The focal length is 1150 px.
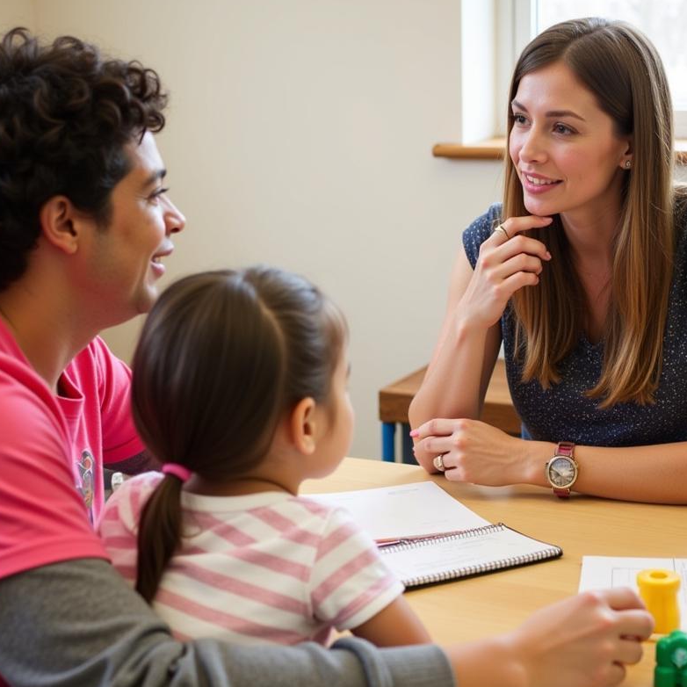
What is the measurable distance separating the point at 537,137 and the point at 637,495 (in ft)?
1.92

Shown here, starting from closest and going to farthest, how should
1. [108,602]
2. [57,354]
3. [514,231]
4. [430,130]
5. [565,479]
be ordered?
[108,602] < [57,354] < [565,479] < [514,231] < [430,130]

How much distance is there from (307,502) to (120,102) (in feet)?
1.53

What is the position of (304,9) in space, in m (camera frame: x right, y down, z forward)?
(-0.11, -0.91, 3.15)

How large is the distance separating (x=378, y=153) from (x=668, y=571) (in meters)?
2.10

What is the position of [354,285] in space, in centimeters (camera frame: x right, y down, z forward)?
(3, -16, 326)

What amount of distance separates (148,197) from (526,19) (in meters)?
2.13

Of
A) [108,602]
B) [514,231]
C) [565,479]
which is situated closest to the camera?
[108,602]

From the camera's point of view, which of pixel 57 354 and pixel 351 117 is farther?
pixel 351 117

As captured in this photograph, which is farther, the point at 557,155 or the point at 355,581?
the point at 557,155

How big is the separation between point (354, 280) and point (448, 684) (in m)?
2.36

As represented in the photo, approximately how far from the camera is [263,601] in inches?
38.9

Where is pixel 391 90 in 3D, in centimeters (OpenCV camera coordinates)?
(13, -68, 309)

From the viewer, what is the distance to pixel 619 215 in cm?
183

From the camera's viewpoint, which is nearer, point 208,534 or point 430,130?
point 208,534

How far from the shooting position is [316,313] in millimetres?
1070

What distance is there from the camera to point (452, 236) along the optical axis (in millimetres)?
3097

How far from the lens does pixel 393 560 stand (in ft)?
4.40

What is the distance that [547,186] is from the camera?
1.79 meters

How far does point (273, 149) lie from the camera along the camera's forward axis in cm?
330

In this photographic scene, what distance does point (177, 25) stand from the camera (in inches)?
132

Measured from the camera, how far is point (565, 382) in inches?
71.7

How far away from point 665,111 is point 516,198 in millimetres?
266
